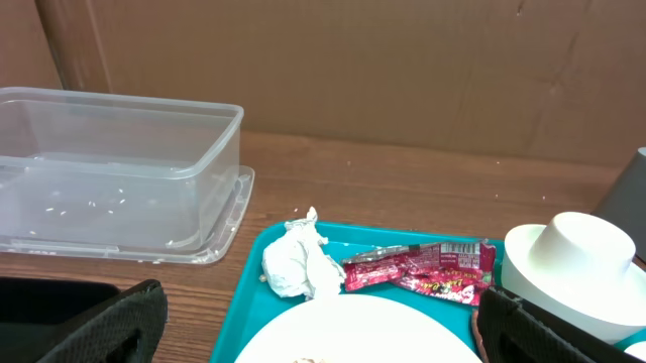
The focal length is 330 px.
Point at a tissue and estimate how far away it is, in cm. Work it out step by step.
Position in the image: (304, 272)
Edges: (267, 277), (322, 251)
Apparent size = √((322 − 267)² + (277 − 251)²) = 61 px
Real size ≈ 5.4 cm
Distance = focal length × real size / apparent size = 330 × 5.4 / 61 = 29.2 cm
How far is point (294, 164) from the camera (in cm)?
51.4
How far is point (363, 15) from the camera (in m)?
0.504
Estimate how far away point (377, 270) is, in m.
0.305
